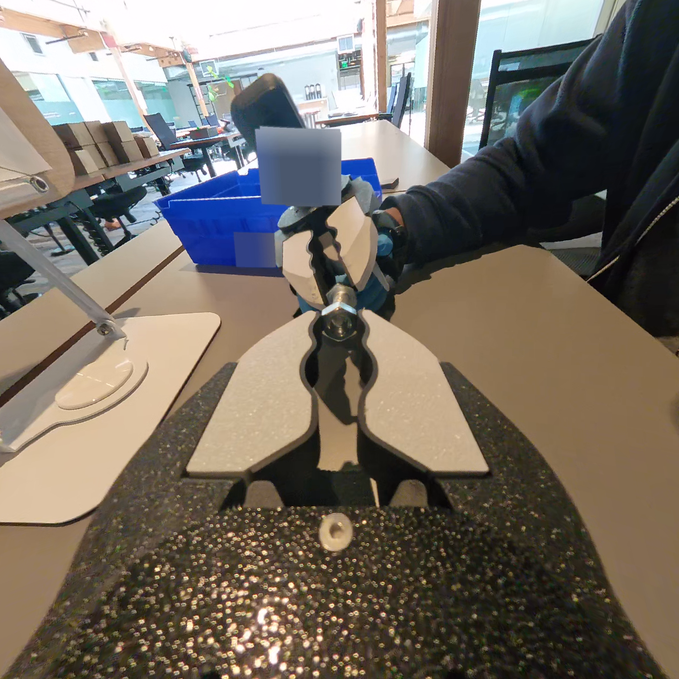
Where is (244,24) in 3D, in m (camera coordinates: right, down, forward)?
(-1.599, -5.299, 4.810)

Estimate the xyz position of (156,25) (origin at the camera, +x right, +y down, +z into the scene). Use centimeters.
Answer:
(-304.8, -522.1, 475.3)

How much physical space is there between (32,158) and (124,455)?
0.920 ft

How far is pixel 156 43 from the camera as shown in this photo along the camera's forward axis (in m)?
4.90

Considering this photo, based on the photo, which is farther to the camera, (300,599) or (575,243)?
(575,243)

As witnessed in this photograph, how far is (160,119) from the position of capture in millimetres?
3695

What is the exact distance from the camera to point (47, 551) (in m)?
0.17

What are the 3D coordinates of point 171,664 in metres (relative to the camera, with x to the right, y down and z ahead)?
(-0.021, 0.042, 0.036)

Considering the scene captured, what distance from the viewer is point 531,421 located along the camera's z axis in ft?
0.64

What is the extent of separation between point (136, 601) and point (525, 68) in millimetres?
1876

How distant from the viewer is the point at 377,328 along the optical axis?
110mm

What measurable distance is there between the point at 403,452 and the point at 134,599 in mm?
52

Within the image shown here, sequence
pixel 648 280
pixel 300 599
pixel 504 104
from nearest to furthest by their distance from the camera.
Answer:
pixel 300 599, pixel 648 280, pixel 504 104

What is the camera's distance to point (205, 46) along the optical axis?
4988mm

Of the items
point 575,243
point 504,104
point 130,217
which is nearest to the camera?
point 575,243

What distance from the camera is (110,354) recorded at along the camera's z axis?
11.75 inches

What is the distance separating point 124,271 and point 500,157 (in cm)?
60.3

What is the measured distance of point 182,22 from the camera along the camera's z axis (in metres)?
4.75

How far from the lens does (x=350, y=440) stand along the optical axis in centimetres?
20.1

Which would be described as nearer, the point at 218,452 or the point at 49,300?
the point at 218,452

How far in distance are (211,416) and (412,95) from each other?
5703mm

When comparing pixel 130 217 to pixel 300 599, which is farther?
pixel 130 217

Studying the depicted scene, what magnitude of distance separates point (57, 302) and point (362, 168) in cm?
52.8
